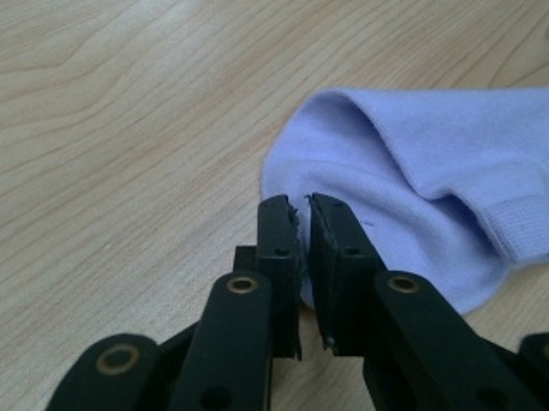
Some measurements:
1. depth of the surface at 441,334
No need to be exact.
The depth is 57 millimetres.
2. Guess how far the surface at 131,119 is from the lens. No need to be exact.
I'd estimate 129 millimetres.
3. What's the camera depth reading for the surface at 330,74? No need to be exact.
Approximately 146 millimetres.
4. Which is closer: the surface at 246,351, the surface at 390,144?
The surface at 246,351 is nearer.
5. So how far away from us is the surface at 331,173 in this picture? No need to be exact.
That's 102 millimetres.
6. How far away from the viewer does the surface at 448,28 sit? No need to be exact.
It's roughly 164 millimetres from the lens.
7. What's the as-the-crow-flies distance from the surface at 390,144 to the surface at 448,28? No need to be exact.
Close to 95 millimetres.
